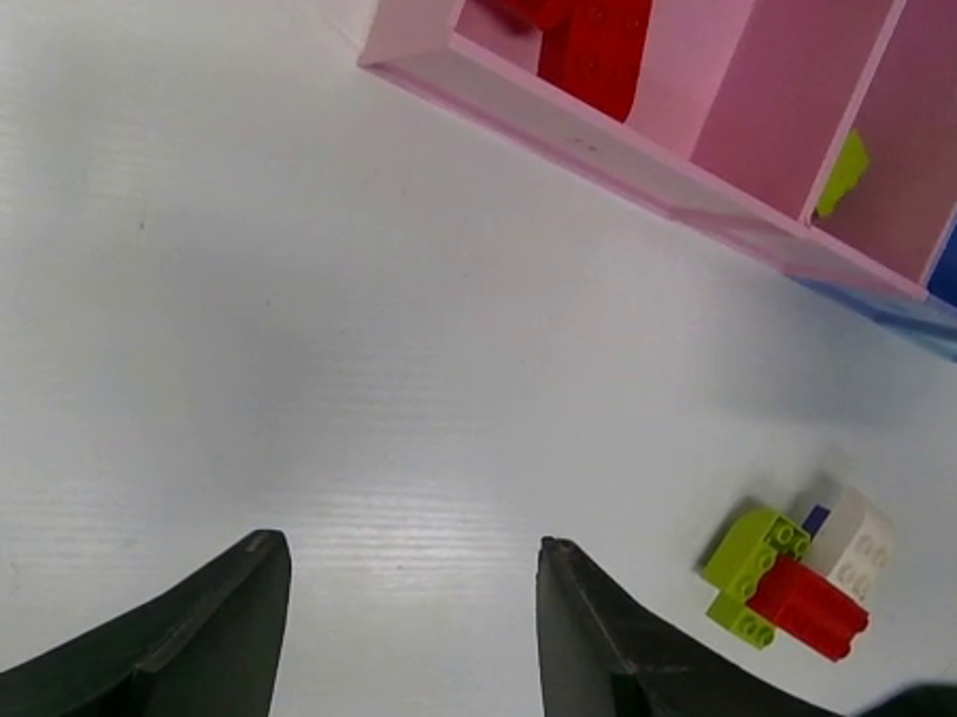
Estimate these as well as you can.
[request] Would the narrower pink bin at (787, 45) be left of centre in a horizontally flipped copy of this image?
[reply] Yes.
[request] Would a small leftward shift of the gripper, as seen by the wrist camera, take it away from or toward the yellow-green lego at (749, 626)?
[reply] Away from.
